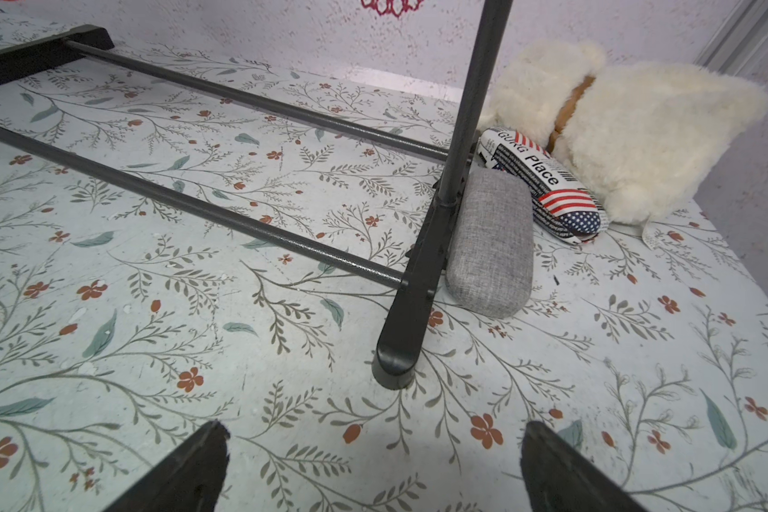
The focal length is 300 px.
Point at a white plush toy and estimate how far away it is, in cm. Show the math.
Pixel: (639, 125)
Edge pixels: (530, 45), (709, 170)
Size in pixels = sqrt((709 - 530)^2 + (170 - 45)^2) = 218 px
True size: about 21.6 cm
Depth = focal length * true size / size in pixels = 300 * 21.6 / 218 = 29.7 cm
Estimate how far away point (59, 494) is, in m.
0.147
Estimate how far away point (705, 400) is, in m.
0.209
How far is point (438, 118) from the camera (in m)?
0.438
